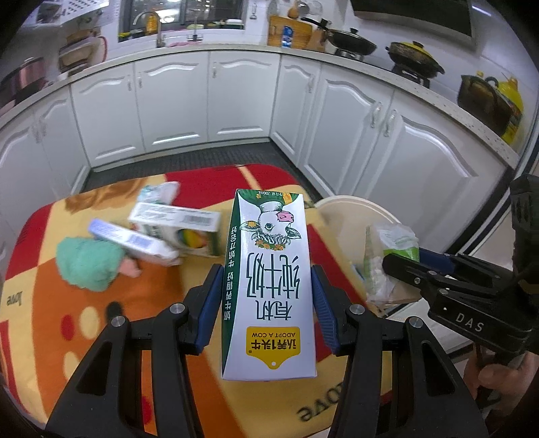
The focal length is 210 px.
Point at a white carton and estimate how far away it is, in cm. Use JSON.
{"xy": [268, 327], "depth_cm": 9.0}
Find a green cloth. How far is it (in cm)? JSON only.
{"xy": [94, 265], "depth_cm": 15.2}
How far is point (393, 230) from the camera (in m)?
0.155
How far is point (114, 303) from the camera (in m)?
0.168
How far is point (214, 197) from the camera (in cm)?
29.6
